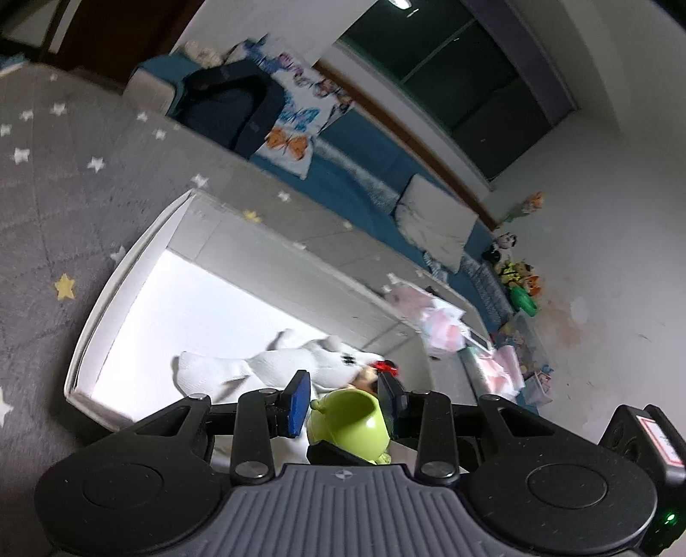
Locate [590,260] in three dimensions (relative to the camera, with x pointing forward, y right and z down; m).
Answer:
(1.850, 1.830, -0.302)

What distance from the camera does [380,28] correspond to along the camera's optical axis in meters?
1.742

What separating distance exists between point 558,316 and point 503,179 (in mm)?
1540

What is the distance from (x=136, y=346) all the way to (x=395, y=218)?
6.333 feet

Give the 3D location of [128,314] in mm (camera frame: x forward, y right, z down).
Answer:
(201, -165, 11)

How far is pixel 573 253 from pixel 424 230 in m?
1.252

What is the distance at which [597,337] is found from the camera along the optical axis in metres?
1.668

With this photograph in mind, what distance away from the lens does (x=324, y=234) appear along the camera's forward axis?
49.3 centimetres

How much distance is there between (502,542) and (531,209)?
115.00 inches

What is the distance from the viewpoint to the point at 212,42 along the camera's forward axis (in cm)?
122.1

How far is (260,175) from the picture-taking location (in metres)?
0.471

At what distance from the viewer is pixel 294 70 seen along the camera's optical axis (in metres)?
1.247

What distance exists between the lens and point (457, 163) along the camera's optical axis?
8.247 feet

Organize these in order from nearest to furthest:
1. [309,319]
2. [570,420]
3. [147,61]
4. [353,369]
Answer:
[353,369]
[309,319]
[147,61]
[570,420]

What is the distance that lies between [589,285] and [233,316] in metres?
2.430

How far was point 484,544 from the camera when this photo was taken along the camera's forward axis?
3.8 cm

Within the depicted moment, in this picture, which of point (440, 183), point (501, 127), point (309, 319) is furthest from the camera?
point (501, 127)

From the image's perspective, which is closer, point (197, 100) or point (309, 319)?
point (309, 319)

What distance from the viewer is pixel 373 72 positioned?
1.865m

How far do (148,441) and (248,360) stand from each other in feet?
0.578

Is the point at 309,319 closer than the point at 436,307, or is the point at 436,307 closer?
the point at 309,319

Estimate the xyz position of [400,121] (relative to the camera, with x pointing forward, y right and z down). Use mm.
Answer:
(2098, 412, -1343)

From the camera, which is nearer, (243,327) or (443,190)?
(243,327)
